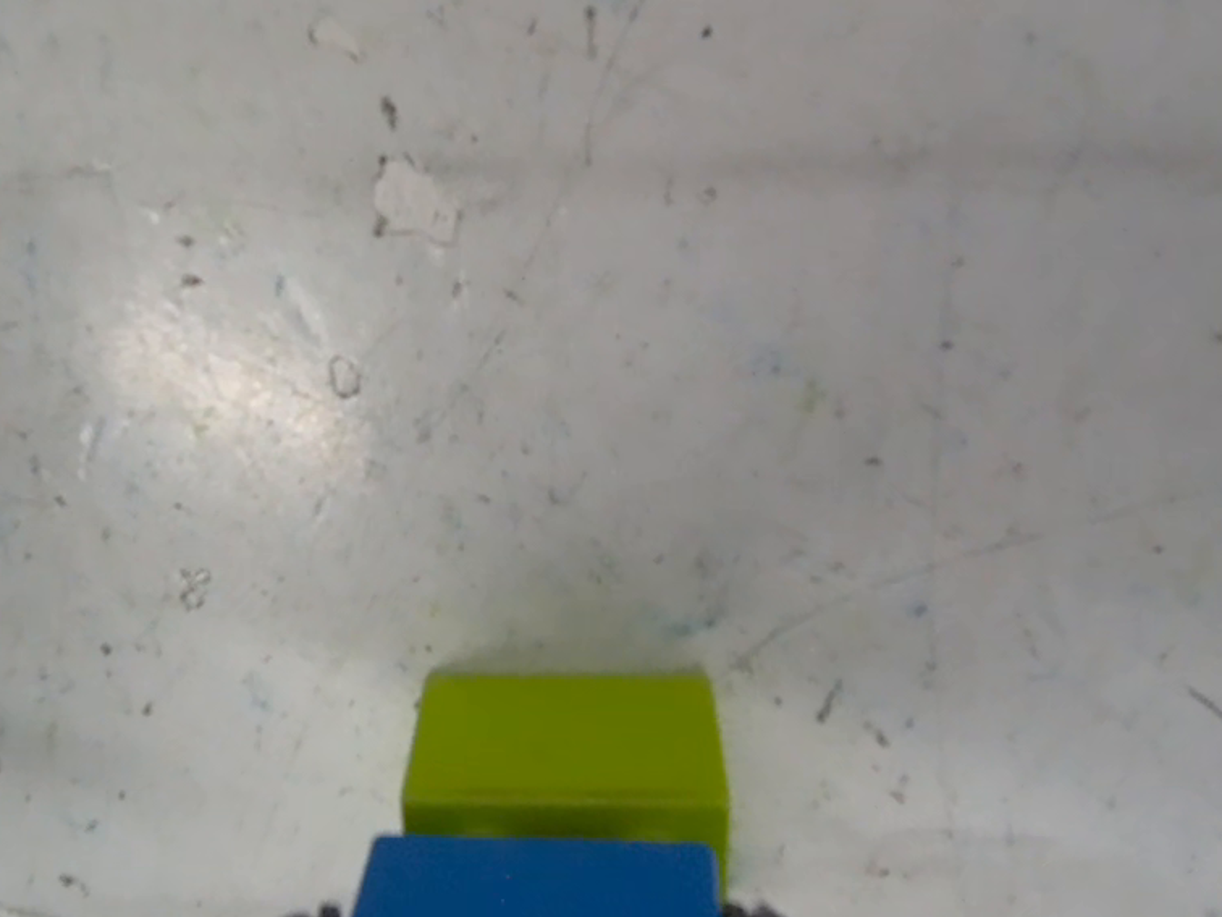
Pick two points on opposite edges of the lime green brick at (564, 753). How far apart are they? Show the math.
True size ≈ 3.1 cm
Edges: (416, 728), (727, 782)
Size in pixels = √((727 - 416)² + (782 - 728)²) = 316 px
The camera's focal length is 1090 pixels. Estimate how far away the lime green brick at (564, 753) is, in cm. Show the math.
Distance = focal length × true size / size in pixels = 1090 × 3.1 / 316 = 10.7 cm
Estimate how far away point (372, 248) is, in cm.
10.6
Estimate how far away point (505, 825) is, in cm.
10.3
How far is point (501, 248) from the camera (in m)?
0.105
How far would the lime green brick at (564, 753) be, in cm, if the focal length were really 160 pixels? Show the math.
Distance = focal length × true size / size in pixels = 160 × 3.1 / 316 = 1.6 cm
